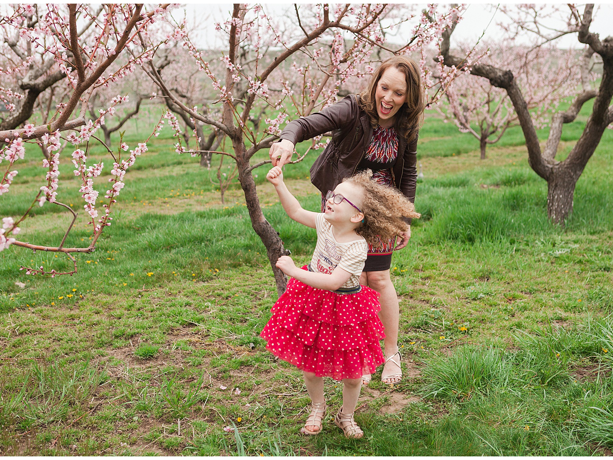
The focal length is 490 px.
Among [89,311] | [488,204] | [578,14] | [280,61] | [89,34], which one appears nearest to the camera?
[280,61]

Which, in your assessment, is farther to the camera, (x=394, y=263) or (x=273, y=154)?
(x=394, y=263)

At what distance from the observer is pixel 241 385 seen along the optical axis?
2906 millimetres

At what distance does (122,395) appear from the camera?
9.10 feet

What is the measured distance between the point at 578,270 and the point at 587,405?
8.08ft

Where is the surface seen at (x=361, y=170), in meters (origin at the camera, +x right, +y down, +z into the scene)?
(0.31, -0.33, 2.72)

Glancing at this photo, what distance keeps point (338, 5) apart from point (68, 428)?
4181mm

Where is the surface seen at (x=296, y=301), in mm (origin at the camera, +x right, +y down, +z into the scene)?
(-48, 333, 2253)

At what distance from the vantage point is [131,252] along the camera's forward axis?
5271mm

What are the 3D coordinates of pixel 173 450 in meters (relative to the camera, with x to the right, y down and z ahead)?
(-0.64, 1.07, 2.35)

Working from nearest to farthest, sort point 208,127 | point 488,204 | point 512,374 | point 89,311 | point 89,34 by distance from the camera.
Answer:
point 512,374 < point 89,311 < point 488,204 < point 89,34 < point 208,127

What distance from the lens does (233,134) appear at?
330cm

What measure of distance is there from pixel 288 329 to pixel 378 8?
7.94ft

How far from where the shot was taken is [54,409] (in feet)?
8.49

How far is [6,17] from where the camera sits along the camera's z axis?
3046 mm

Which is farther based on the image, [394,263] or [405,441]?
[394,263]

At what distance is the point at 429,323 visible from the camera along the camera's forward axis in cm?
365

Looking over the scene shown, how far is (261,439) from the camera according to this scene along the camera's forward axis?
2380mm

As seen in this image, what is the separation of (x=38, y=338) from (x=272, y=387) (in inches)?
72.5

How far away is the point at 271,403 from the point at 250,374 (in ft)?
1.16

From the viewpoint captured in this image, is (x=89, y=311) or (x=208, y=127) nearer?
(x=89, y=311)

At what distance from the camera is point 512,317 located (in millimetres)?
3679

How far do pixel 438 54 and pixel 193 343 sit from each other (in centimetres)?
419
